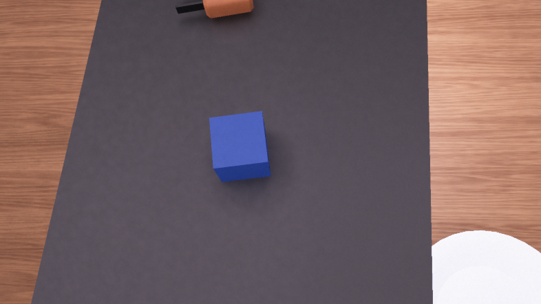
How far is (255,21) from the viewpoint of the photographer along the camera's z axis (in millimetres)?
272

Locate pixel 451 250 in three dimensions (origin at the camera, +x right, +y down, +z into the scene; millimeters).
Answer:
(293, 159, 722)

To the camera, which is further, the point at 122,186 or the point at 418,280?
the point at 122,186

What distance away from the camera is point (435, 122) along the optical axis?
2.651 ft

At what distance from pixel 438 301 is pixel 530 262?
0.519 ft

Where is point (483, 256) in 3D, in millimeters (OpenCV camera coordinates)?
(345, 170, 724)

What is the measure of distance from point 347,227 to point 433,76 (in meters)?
0.69

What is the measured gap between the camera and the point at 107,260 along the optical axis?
0.23m

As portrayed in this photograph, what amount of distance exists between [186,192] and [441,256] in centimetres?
59.7

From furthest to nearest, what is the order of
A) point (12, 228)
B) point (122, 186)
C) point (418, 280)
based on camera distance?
point (12, 228), point (122, 186), point (418, 280)

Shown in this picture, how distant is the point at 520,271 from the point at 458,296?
4.21 inches

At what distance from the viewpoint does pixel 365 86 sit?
0.837 feet

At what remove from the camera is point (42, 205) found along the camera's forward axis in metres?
0.80

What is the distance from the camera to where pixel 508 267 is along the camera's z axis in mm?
718

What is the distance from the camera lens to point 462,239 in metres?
0.72

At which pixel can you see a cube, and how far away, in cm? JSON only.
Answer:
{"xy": [239, 146], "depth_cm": 21.9}

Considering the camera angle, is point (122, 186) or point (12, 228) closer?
point (122, 186)

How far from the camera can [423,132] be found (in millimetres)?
245
